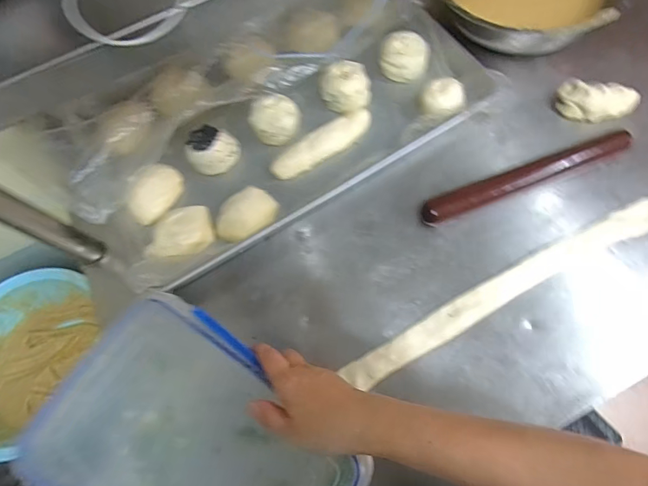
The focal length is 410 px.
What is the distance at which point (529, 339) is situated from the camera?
504 millimetres

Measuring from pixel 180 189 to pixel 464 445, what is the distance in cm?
54.9

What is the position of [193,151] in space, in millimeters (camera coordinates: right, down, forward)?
(-200, -141, 651)

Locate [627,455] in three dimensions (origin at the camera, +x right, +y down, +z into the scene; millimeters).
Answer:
(195, 137, 245)

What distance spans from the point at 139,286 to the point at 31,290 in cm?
62.2

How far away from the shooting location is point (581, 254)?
53.2cm

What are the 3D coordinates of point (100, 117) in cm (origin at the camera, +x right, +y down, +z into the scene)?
(-35.4, -20.1, 68.4)

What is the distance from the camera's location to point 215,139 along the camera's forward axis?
2.074 ft

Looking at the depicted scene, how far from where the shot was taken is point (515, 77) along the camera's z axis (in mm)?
678

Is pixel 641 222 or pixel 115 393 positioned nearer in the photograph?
pixel 115 393

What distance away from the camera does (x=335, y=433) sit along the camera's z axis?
1.095 ft

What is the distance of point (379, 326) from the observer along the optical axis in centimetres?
54.7

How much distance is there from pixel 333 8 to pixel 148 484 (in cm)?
77.6

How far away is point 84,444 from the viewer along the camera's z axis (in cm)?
44.8

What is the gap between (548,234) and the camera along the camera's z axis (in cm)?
54.2

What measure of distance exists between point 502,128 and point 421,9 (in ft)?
0.82

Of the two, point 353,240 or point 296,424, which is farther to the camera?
point 353,240

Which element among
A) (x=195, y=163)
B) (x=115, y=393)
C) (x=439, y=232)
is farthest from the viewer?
(x=195, y=163)

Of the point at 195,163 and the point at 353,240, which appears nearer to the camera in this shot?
the point at 353,240

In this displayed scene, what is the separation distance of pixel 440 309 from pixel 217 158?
1.345 ft

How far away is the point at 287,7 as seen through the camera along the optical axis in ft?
2.37

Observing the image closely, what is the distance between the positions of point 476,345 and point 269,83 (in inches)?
19.49

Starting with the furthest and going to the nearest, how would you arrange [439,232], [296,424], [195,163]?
[195,163], [439,232], [296,424]
